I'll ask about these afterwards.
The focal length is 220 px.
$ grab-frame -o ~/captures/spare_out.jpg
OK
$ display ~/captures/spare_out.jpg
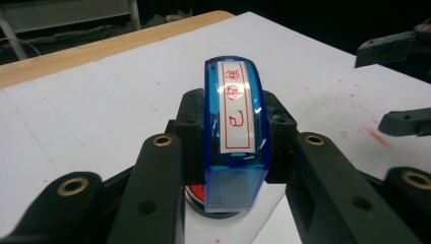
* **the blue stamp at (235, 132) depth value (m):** 0.086
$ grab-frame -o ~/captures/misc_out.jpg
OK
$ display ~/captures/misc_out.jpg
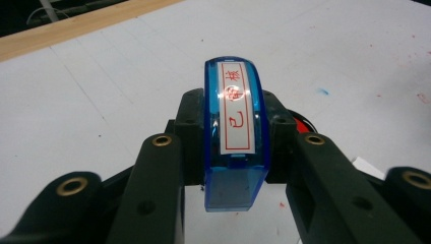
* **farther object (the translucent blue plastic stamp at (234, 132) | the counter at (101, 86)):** counter
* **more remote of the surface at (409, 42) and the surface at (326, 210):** surface at (409, 42)
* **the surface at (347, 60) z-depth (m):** 0.275
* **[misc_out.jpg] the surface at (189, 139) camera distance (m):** 0.083
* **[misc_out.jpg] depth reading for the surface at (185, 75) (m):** 0.248
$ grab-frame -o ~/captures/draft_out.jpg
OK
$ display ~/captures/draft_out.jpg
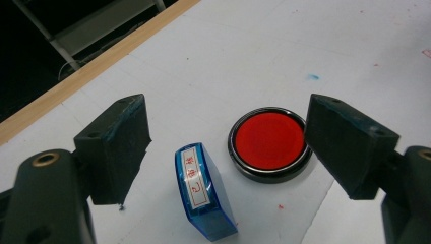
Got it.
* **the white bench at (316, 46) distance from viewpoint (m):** 0.256
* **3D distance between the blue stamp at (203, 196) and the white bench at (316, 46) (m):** 0.225
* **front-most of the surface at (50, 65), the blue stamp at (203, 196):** blue stamp at (203, 196)
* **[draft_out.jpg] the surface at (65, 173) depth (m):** 0.061
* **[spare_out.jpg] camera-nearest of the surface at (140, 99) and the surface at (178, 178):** surface at (178, 178)
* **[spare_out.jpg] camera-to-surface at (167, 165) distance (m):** 0.065
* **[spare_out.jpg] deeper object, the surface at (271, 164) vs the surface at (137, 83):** surface at (137, 83)
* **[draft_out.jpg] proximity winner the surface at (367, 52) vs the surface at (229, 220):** surface at (229, 220)
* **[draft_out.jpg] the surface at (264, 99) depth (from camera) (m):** 0.226
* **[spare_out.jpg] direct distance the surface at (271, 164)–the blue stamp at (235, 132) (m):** 0.021
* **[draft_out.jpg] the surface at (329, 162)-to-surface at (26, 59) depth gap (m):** 1.161
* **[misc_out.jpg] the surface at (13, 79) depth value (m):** 0.234
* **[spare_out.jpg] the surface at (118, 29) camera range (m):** 1.651
